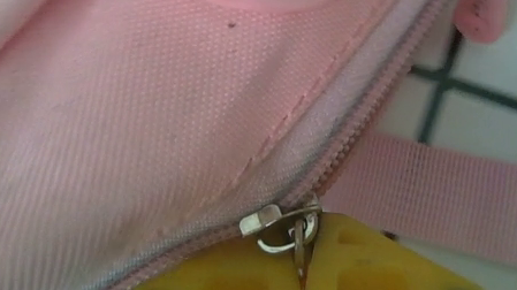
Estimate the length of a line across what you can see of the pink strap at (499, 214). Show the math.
Actual span ≈ 2.5 cm
Endpoints: (490, 259), (510, 165)
Span in the image = √((510 - 490)² + (259 - 165)²) = 96 px
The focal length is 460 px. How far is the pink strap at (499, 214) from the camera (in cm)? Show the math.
Distance from the camera = focal length × actual span / span in the image = 460 × 2.5 / 96 = 12.0 cm
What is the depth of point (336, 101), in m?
0.08
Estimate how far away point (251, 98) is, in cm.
7.4
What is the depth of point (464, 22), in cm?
12.6
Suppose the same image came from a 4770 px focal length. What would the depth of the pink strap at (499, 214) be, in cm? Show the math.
Distance from the camera = focal length × actual span / span in the image = 4770 × 2.5 / 96 = 124.2 cm
